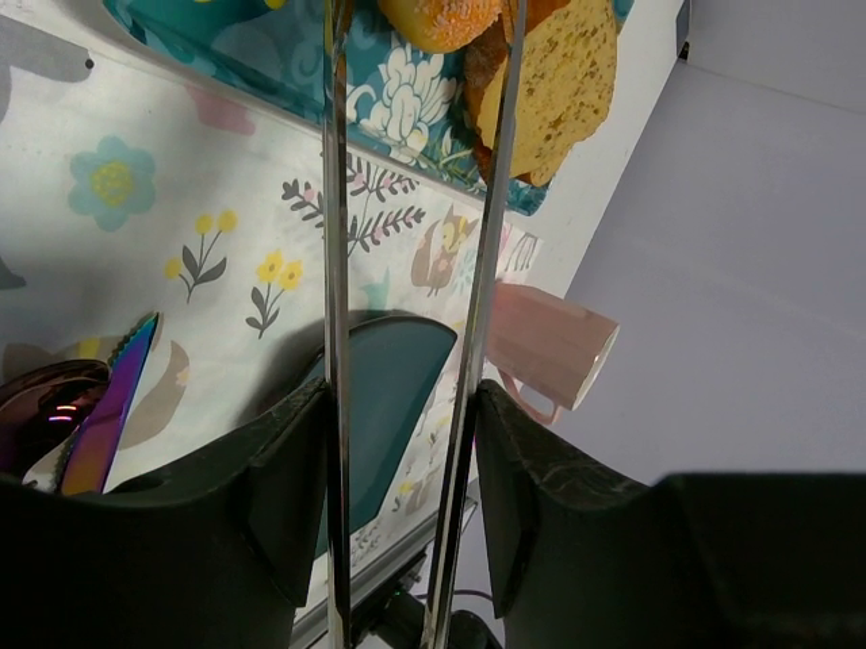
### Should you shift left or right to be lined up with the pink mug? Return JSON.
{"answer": "right"}

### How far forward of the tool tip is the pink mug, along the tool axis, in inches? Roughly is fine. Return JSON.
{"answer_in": 7}

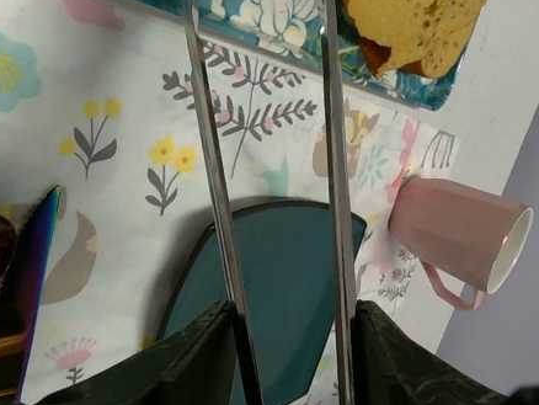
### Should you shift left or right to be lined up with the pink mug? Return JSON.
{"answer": "right"}

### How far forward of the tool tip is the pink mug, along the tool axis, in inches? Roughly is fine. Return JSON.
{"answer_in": 8}

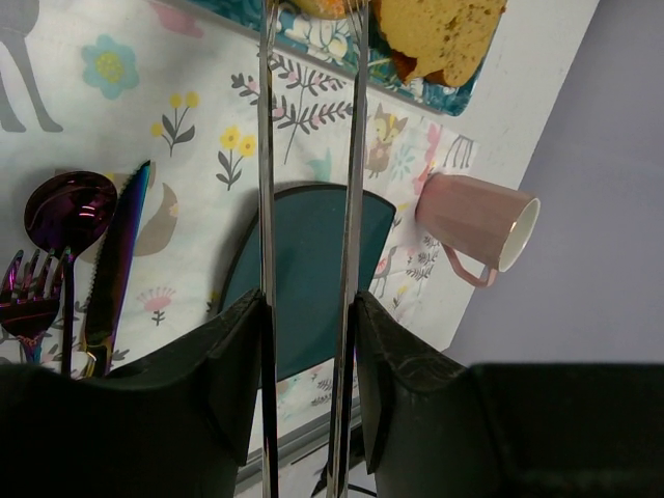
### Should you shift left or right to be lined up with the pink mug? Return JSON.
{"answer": "right"}

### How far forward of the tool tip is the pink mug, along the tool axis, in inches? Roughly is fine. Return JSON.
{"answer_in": 8}

